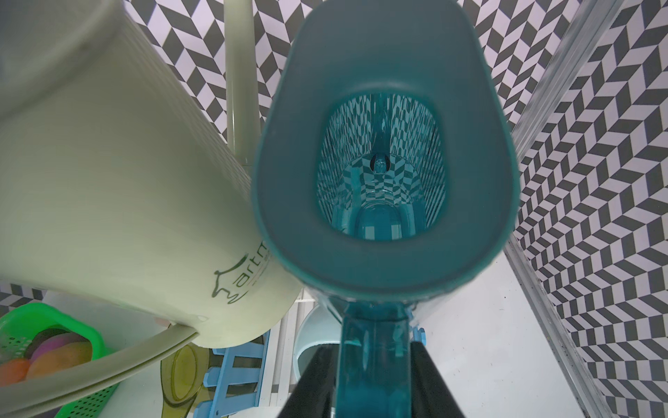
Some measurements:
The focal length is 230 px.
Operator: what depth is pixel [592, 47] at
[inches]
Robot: 13.0
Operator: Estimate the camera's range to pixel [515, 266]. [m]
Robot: 0.523
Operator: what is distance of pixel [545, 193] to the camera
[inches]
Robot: 18.4
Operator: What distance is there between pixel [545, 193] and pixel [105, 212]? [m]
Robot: 0.624
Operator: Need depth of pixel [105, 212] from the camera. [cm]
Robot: 8.0
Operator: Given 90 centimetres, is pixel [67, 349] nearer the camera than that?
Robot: Yes.
